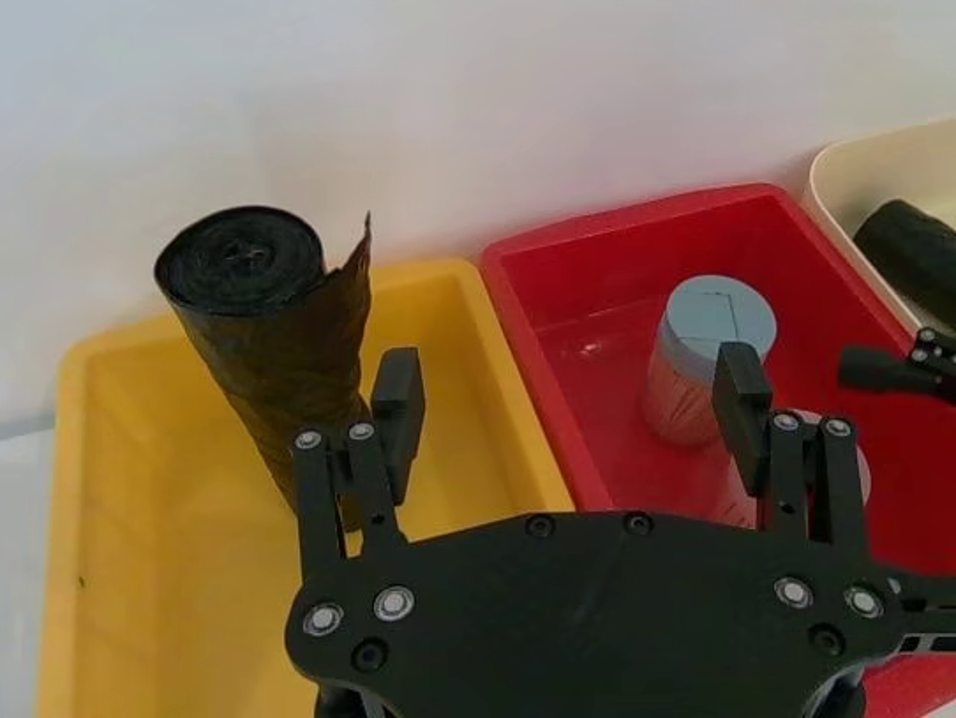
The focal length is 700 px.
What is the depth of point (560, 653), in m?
0.094
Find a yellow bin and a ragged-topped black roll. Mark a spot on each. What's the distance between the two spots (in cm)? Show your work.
Yellow bin: pixel (175, 542), depth ≈ 31.6 cm
Ragged-topped black roll: pixel (272, 321), depth ≈ 19.9 cm
Gap in the image plane ≈ 14.1 cm
Depth gap = 31.6 - 19.9 = 11.7 cm
Distance = √(gap in the image plane² + depth gap²) = √(14.1² + 11.7²) = 18.3 cm
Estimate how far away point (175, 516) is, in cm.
32.4
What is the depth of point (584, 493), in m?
0.270
